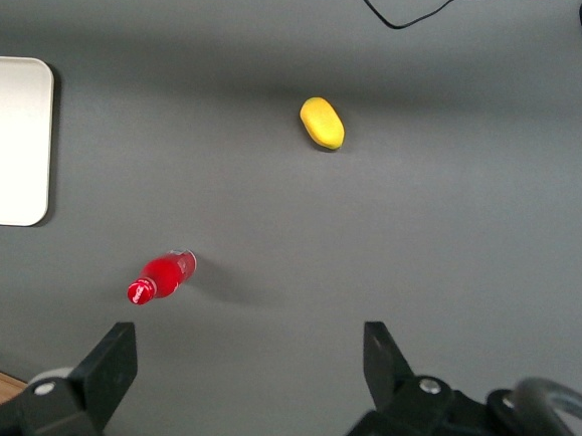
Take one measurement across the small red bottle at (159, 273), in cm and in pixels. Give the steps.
Actual span ≈ 5.5 cm
Endpoints: (152, 259), (170, 294)
Span in pixels = √((170 − 152)² + (294 − 259)²) = 39 px
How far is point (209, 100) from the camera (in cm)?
62.9
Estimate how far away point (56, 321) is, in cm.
65.3
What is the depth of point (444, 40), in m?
0.624
